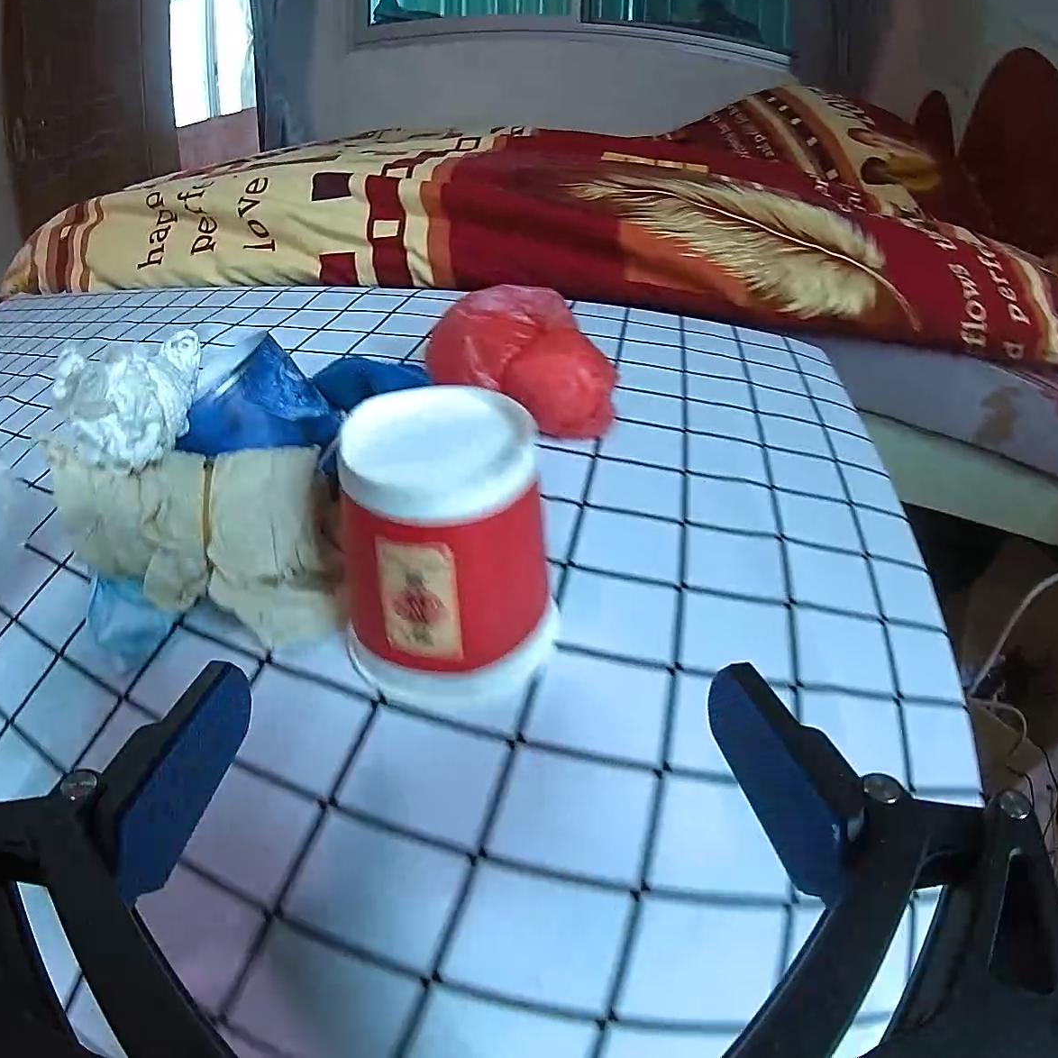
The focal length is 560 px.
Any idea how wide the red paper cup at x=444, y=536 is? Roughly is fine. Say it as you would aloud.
two inches
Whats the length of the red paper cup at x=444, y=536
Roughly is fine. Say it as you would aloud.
four inches
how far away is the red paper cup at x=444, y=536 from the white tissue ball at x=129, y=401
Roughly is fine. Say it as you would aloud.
four inches
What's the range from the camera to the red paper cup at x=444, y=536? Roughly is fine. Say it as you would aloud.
five inches
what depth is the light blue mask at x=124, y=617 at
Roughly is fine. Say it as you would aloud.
seven inches
